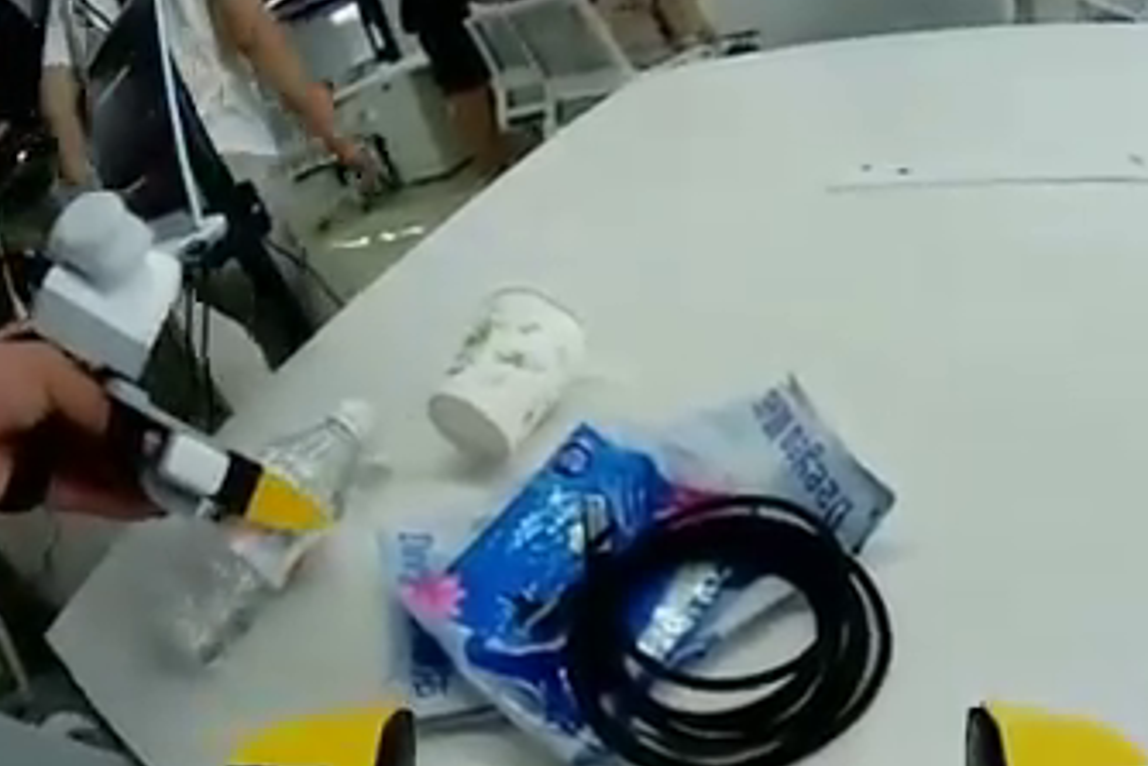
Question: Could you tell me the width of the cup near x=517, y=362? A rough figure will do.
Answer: 60 mm

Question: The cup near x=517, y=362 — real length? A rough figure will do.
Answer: 98 mm

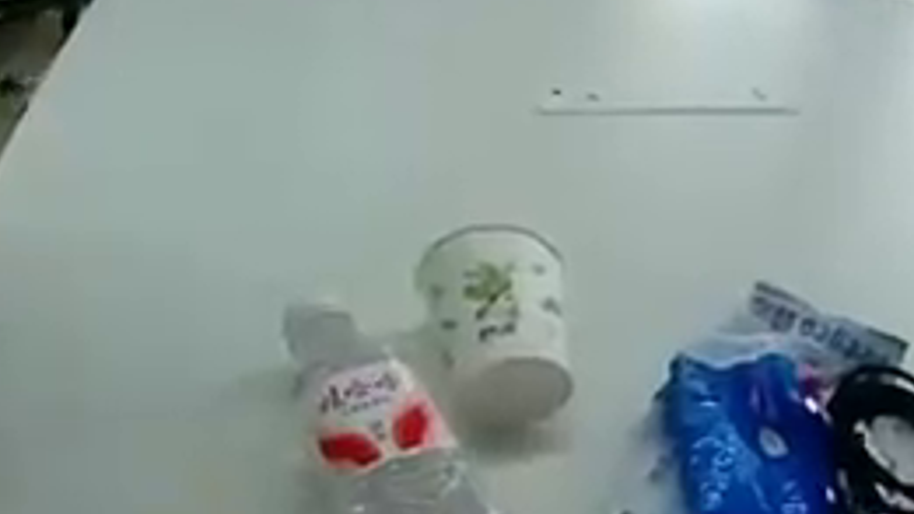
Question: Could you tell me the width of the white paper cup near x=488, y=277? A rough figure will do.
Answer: 59 mm

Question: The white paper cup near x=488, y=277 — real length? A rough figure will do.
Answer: 95 mm

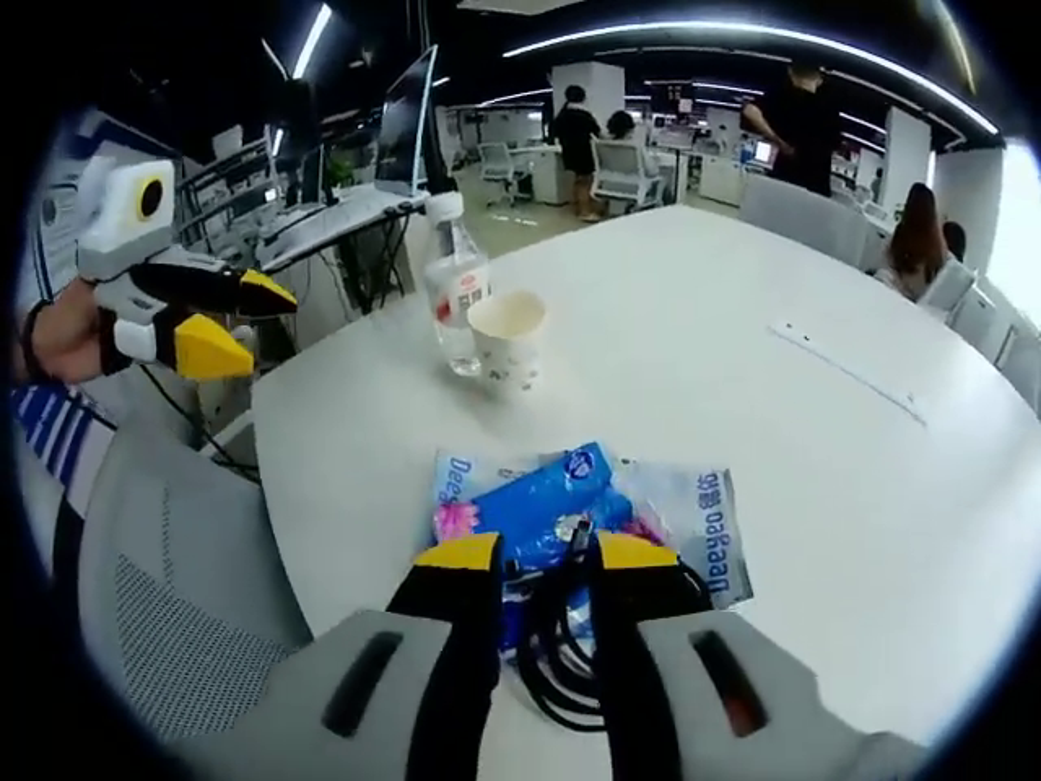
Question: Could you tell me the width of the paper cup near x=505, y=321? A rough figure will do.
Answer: 52 mm

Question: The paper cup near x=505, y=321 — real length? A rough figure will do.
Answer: 90 mm

